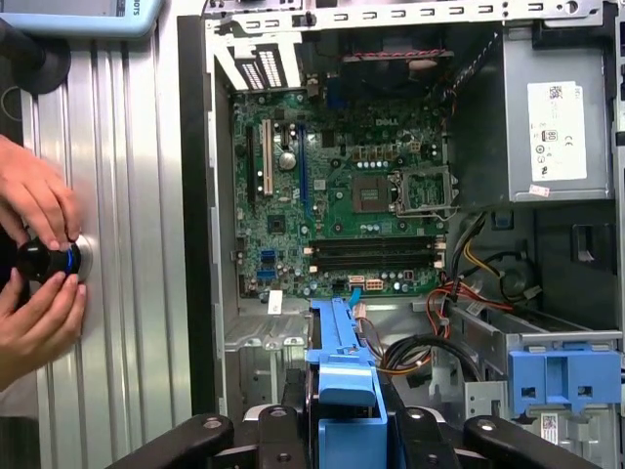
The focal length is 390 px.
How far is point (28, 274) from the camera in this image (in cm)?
43.5

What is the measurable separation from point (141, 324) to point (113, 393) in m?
0.094

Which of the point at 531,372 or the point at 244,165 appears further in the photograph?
the point at 244,165

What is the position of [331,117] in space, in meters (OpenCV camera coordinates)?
(0.022, -0.142, 0.450)

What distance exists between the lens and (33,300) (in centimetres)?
42.5

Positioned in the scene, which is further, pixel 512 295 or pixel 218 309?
pixel 512 295

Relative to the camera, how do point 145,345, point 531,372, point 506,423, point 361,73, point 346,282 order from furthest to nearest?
point 145,345
point 346,282
point 361,73
point 531,372
point 506,423

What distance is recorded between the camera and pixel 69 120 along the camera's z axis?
47.8 cm

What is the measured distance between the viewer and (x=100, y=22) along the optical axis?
1.449ft

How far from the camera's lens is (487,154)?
342mm

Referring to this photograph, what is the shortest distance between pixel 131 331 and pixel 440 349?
0.369 meters

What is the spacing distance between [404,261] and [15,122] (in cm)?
52.2

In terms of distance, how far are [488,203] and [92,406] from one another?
1.697ft

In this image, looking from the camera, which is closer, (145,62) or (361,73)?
(361,73)

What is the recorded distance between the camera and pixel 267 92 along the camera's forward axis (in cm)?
45.1

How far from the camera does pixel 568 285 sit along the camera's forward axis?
14.99 inches

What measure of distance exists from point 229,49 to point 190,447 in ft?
1.128

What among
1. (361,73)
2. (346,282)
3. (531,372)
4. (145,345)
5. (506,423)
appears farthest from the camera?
(145,345)

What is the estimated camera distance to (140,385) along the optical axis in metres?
0.480

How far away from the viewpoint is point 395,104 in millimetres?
448

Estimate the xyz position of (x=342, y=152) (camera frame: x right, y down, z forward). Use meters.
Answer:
(0.034, -0.100, 0.446)

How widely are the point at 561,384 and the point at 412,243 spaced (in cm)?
19.8

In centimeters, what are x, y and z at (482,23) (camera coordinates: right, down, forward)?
(13.1, -16.6, 29.3)
